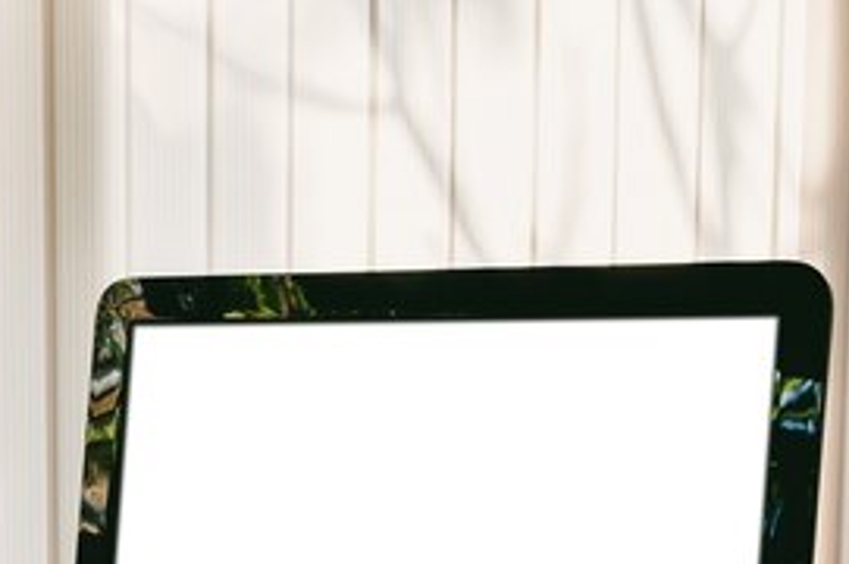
* **depth reading for the computer monitor at column 455, row 540:** 1.73 m
* **pixel column 180, row 430 range from camera:** 1.85 m
* **pixel column 524, row 365 distance from viewpoint:** 1.70 m
* **pixel column 126, row 314 depth estimate:** 1.87 m
* **camera depth of pixel column 687, row 465:** 1.66 m
* **pixel column 180, row 430 → the computer monitor at column 455, row 540 length:** 0.22 m
* **pixel column 524, row 365 distance from pixel column 126, row 314:** 0.29 m
